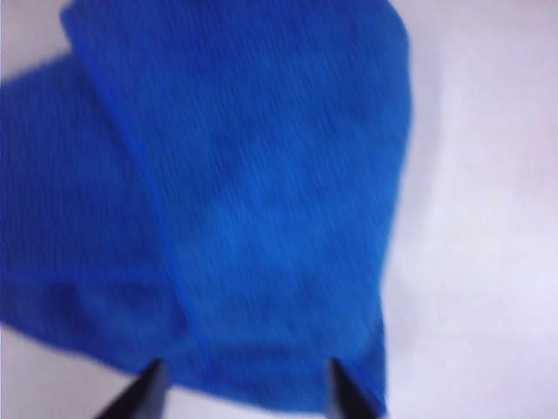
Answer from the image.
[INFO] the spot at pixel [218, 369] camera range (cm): 18.6
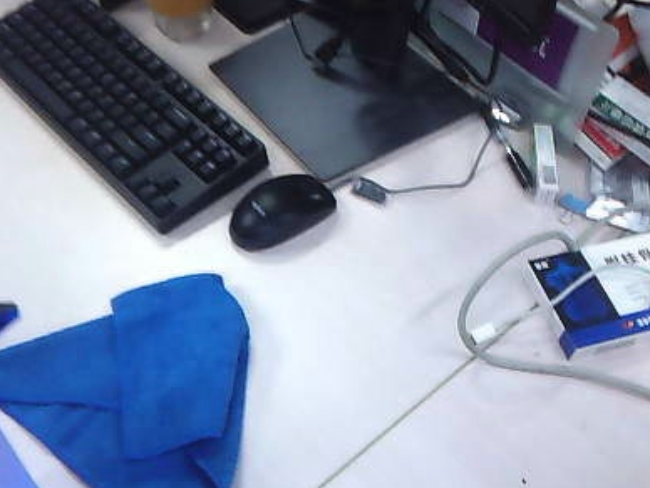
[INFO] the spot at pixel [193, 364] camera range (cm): 62.5
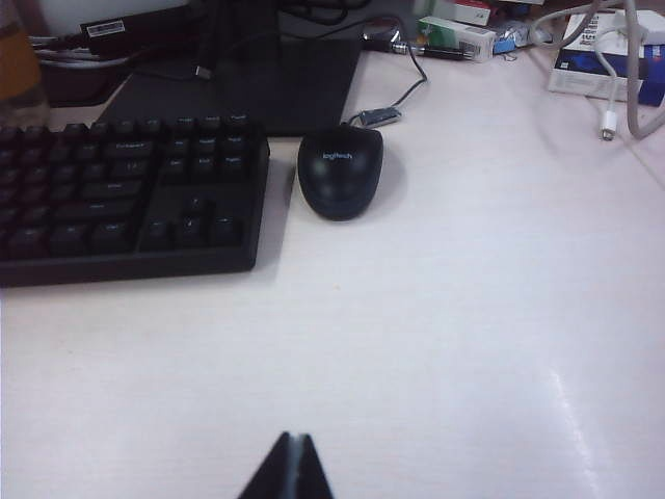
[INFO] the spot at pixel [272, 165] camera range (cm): 38.4
